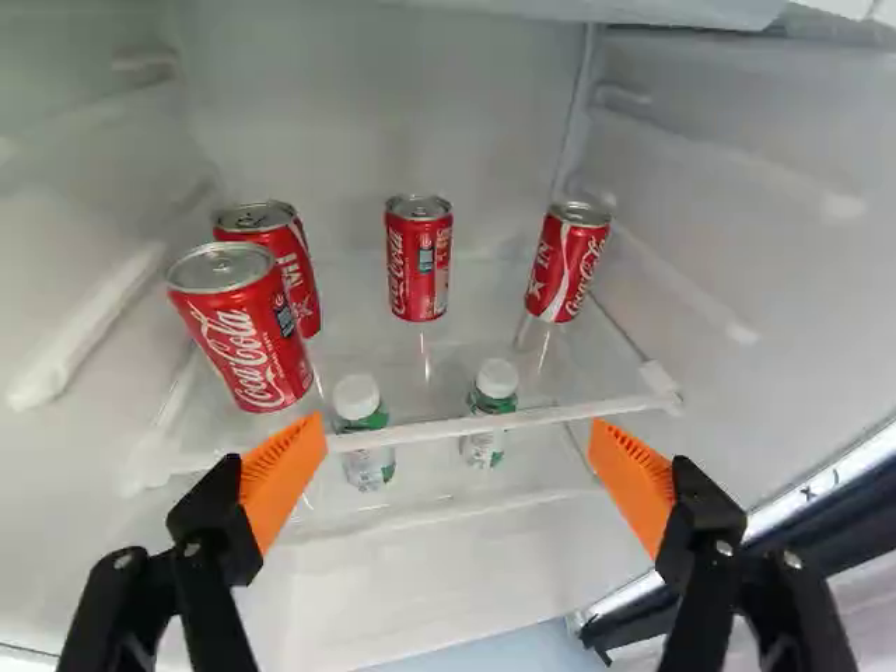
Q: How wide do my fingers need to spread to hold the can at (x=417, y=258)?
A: 5.4 centimeters
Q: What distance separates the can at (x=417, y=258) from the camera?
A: 27.2 centimeters
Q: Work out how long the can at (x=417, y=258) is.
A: 10.9 centimeters
